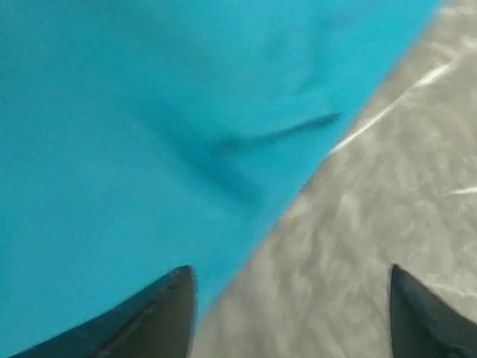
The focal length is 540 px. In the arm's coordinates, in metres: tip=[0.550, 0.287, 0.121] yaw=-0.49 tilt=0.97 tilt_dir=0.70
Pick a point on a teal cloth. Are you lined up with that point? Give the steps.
Teal cloth: pixel (110, 76)
Spot straight below the gripper: (192, 255)
Offset right in the picture ≈ -0.035 m
Offset up in the picture ≈ 0.072 m
Picture right, in the arm's axes = (cos(yaw), sin(yaw)) = (cos(-0.49), sin(-0.49)) = (0.882, -0.471)
Picture up, in the arm's axes = (-sin(yaw), cos(yaw)) = (0.471, 0.882)
Move = offset right * picture right + offset up * picture up = -0.035 * (0.882, -0.471) + 0.072 * (0.471, 0.882) = (0.003, 0.080) m
New position = tip + move = (0.550, 0.287) + (0.003, 0.080) = (0.553, 0.367) m
Length of the move = sqrt(0.003^2 + 0.080^2) = 0.080 m
Lined up (within 0.02 m)? 0.080 >= 0.02, so no
